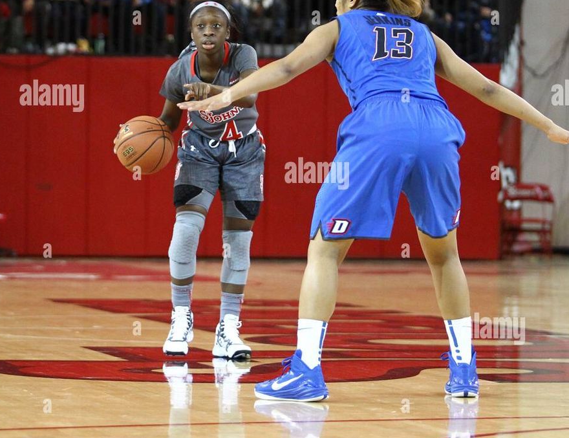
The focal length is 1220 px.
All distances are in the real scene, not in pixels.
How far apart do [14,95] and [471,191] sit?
21.2 ft

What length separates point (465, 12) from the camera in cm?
1675

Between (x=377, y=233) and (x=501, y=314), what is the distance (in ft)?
15.5

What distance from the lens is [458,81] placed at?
17.2 ft

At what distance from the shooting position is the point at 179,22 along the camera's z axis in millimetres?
16554

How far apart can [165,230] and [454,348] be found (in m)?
11.9

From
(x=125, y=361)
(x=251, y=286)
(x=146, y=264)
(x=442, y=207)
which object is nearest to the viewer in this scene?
(x=442, y=207)

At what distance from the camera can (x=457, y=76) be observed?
5220 millimetres

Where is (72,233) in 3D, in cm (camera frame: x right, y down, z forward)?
(-290, 20, 1681)

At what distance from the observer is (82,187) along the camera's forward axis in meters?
16.8

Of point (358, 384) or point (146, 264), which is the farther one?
point (146, 264)

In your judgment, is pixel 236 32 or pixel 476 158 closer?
pixel 236 32

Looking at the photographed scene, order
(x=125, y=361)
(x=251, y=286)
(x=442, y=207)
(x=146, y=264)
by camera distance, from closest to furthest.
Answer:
(x=442, y=207) → (x=125, y=361) → (x=251, y=286) → (x=146, y=264)

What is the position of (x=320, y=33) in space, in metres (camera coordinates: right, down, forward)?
(0.15, -0.75, 4.98)

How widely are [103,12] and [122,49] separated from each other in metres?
0.59

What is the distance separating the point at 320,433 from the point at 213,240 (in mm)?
12833

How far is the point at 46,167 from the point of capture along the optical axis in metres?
16.7

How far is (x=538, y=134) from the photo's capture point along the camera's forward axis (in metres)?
19.7

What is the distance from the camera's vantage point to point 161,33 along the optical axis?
1658 centimetres

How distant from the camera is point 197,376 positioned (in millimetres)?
5609

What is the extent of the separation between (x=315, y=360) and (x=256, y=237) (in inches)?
478

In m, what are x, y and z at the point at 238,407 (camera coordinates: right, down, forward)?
(-0.18, 0.72, 4.71)

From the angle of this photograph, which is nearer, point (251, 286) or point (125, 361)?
point (125, 361)
